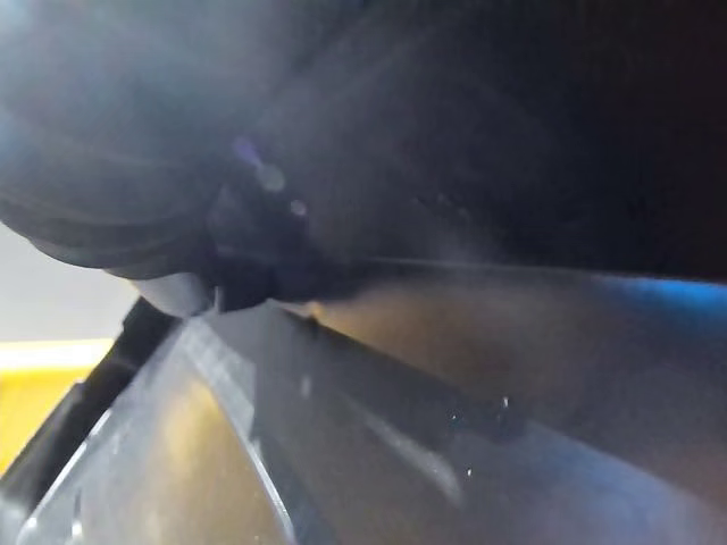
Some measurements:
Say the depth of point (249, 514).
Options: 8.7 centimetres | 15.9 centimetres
8.7 centimetres
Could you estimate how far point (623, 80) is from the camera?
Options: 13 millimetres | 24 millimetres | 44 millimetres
44 millimetres
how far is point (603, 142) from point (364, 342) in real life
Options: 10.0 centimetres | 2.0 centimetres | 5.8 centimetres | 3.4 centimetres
5.8 centimetres
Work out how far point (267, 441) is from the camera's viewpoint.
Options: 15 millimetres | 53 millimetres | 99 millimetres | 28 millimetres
99 millimetres
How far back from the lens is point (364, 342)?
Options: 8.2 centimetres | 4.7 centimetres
8.2 centimetres
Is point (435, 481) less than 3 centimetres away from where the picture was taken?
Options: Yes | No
No
